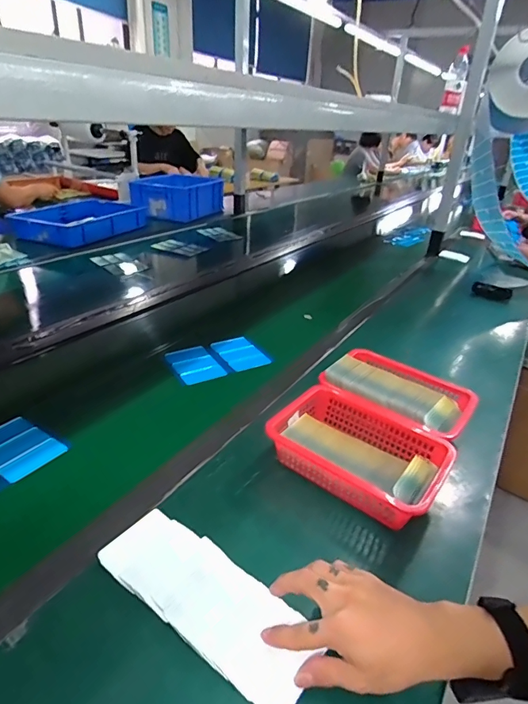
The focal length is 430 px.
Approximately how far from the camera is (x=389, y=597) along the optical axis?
36.7 centimetres

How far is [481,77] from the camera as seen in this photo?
156.3 centimetres

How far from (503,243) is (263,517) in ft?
4.428

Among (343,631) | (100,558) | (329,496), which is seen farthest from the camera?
(329,496)

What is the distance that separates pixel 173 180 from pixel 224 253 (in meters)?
0.470

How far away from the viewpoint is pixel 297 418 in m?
0.628

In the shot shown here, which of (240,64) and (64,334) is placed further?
(240,64)

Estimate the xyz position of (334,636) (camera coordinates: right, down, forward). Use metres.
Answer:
(0.057, 0.231, 0.348)

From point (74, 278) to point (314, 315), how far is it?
1.489 metres

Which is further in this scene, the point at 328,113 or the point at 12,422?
the point at 328,113

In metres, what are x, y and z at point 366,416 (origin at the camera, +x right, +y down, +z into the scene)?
(0.154, 0.097, 0.644)

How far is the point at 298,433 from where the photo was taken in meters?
0.595

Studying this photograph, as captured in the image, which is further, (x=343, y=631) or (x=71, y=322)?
(x=71, y=322)

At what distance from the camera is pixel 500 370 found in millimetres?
1016

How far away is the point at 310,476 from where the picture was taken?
57.1 cm

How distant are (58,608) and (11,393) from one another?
1253 millimetres

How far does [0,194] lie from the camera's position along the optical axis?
1858 millimetres

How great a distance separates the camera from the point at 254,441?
0.634 metres

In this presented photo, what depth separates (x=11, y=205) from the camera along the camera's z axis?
6.193ft

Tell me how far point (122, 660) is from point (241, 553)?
14.5 cm

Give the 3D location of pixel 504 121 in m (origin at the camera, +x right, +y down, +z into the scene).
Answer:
(0.837, -0.803, 1.488)

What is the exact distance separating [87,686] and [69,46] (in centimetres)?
50.7

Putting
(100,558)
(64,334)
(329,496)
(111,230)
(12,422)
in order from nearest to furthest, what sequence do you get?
(100,558) → (329,496) → (12,422) → (64,334) → (111,230)
